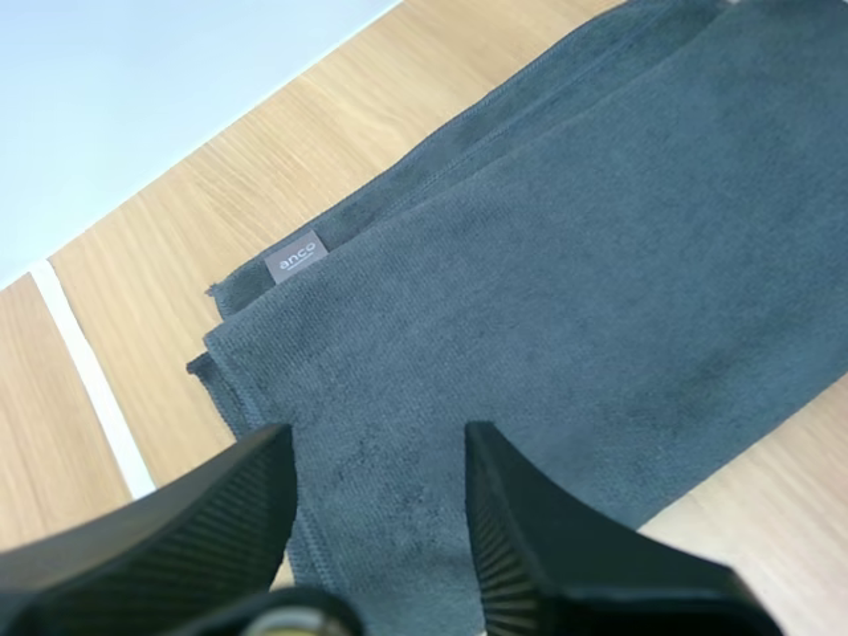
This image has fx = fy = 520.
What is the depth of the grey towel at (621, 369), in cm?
23.4
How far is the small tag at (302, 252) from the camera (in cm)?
27.4
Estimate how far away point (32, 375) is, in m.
0.291
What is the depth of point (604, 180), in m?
0.247
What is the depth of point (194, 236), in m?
0.305
